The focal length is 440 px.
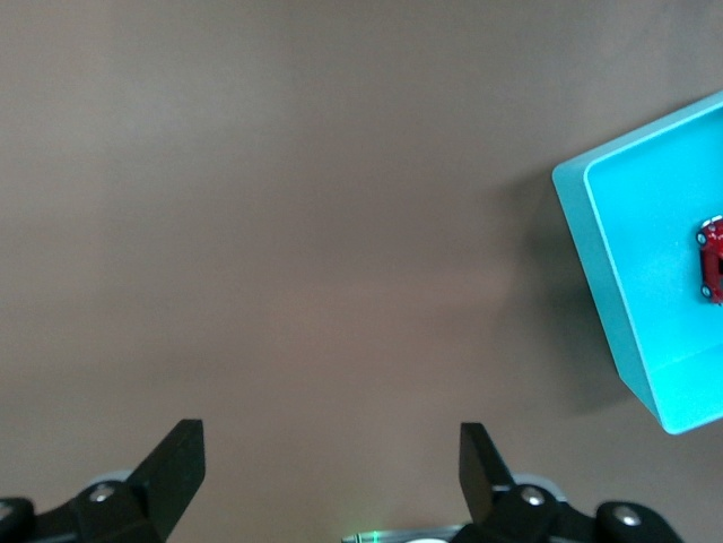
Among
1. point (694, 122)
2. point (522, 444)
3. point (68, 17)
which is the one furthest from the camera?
point (522, 444)

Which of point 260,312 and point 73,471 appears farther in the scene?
point 73,471

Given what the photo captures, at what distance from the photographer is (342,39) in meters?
0.466

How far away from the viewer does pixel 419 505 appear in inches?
24.73

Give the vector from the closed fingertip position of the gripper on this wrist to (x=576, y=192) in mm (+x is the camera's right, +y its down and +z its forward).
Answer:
(227, -141, 278)

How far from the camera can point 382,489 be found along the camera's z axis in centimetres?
62.1

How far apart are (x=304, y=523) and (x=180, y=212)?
1.549 feet

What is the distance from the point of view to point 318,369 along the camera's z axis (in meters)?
0.570

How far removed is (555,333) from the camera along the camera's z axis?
1.827 ft

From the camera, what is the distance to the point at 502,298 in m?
0.544

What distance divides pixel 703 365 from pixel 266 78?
2.045 feet

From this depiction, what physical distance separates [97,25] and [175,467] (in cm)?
51.6

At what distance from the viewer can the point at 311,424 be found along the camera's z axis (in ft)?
1.942

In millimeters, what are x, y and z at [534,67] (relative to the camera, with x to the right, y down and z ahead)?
(186, -225, 474)

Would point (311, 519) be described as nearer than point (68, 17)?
No

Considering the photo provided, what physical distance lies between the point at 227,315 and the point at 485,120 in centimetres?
38.5

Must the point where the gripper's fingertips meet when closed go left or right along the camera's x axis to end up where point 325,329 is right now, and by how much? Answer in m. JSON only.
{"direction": "left", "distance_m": 0.038}

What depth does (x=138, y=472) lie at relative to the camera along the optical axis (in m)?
0.116

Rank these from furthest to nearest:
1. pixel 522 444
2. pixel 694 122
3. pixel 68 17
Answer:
pixel 522 444 → pixel 694 122 → pixel 68 17

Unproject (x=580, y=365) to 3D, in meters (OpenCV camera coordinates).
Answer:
(0.283, 0.121, 0.569)

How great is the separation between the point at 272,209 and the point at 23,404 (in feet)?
1.431

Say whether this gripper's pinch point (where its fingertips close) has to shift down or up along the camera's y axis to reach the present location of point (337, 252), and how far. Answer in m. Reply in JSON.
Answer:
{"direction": "up", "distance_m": 0.084}

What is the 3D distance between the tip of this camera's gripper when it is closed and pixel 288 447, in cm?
48.3

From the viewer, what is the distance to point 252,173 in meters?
0.503

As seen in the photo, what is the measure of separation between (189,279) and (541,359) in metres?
0.459

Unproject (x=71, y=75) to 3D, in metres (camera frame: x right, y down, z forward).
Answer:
(-0.320, -0.217, 0.474)

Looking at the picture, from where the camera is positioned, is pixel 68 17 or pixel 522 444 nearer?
pixel 68 17
